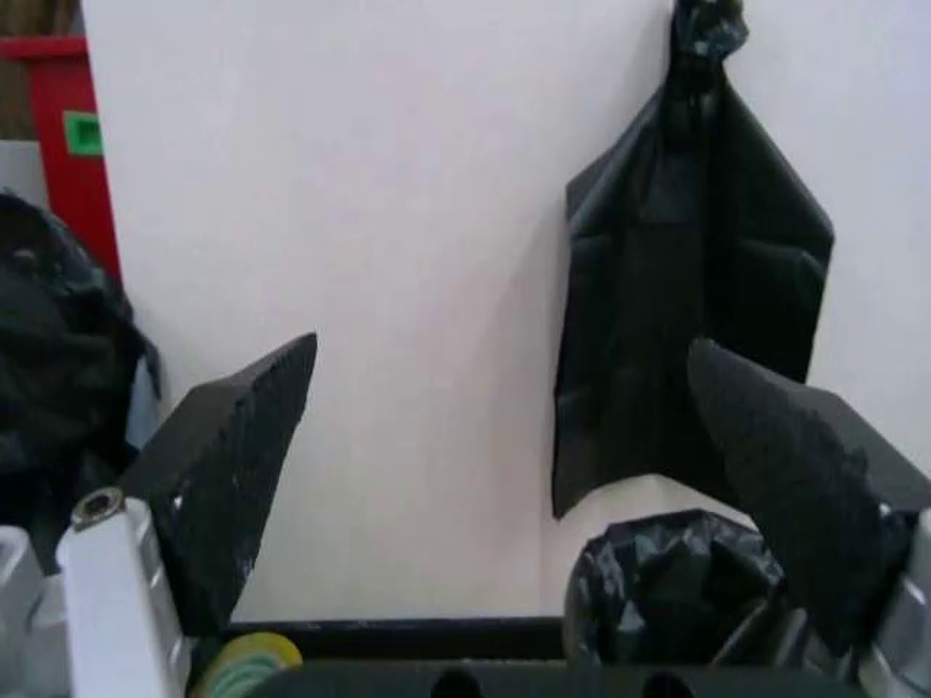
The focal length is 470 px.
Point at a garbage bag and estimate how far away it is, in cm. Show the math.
Position in the image: (700, 236)
Opposite edges: (571, 254), (826, 269)
Size in pixels = sqrt((826 - 571)**2 + (269 - 254)**2) = 255 px
Actual size ~ 25.2 cm
Depth = focal length * actual size / size in pixels = 470 * 25.2 / 255 = 46.4 cm
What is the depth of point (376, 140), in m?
0.48
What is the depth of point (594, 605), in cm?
38.7
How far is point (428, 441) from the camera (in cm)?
56.5
